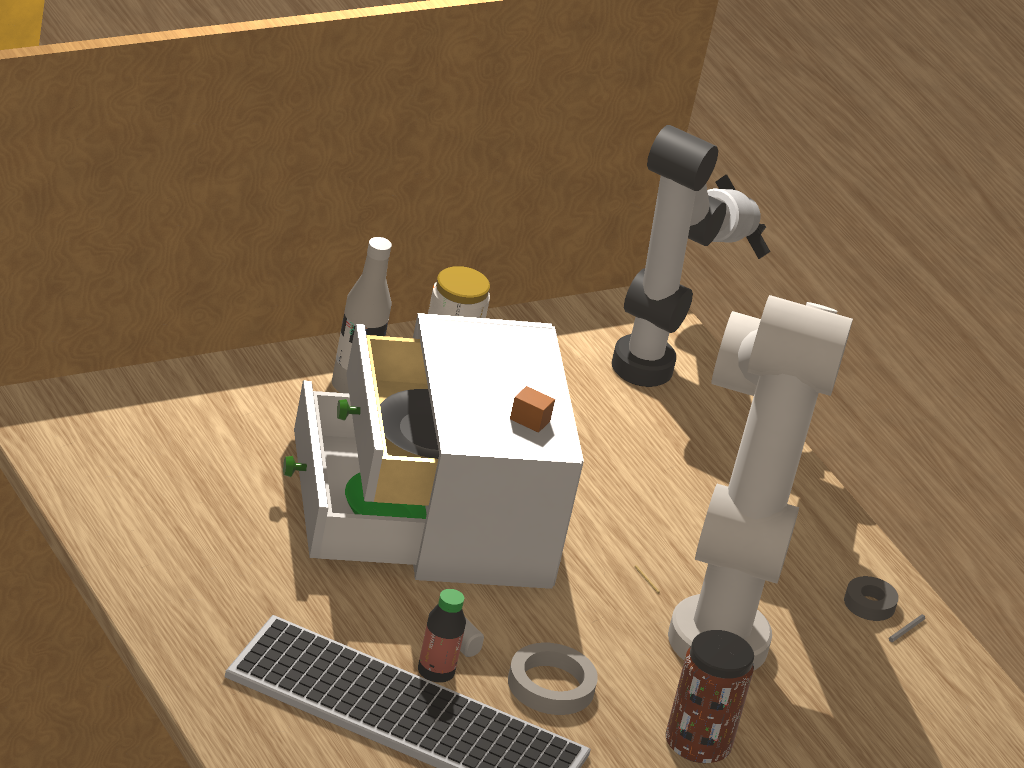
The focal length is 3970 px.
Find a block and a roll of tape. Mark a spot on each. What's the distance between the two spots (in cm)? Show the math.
Block: pixel (532, 409), depth ~ 498.8 cm
Roll of tape: pixel (546, 696), depth ~ 486.6 cm
Difference across the image ~ 35.1 cm
Depth difference = 498.8 - 486.6 = 12.2 cm
Distance = sqrt(difference across the image**2 + depth difference**2) = sqrt(35.1**2 + 12.2**2) = 37.2 cm
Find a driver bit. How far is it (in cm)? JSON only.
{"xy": [907, 628], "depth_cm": 513.2}
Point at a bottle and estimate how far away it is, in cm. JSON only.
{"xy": [443, 638], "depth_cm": 484.8}
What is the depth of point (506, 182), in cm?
550.5
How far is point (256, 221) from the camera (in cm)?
532.6
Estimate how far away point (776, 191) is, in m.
7.694
